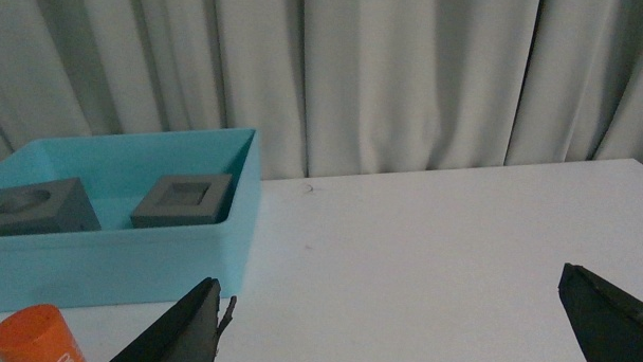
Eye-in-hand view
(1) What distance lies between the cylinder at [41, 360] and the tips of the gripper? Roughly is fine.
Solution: 345 mm.
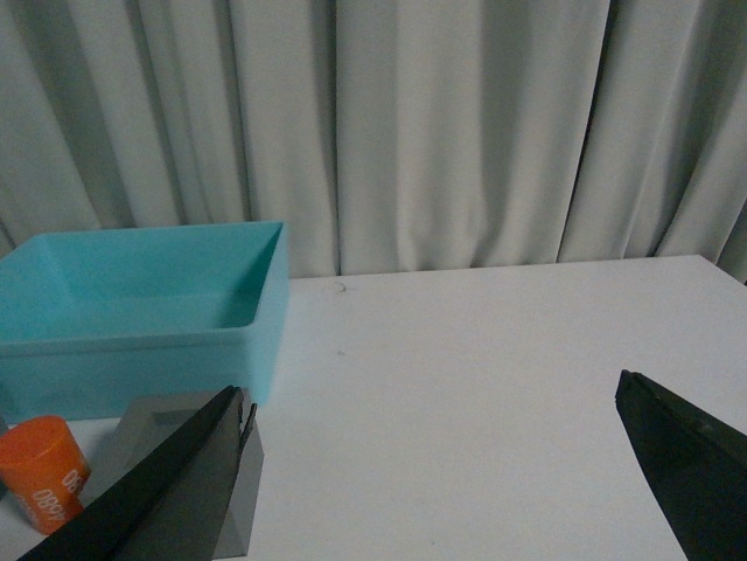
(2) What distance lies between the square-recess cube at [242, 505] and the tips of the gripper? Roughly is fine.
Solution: 292 mm.
